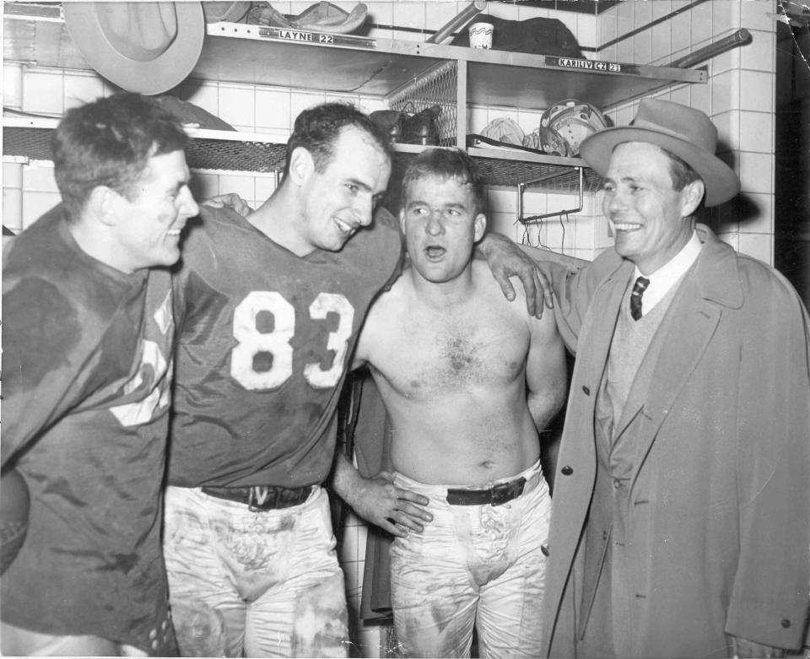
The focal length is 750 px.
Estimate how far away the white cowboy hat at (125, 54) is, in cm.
205.7
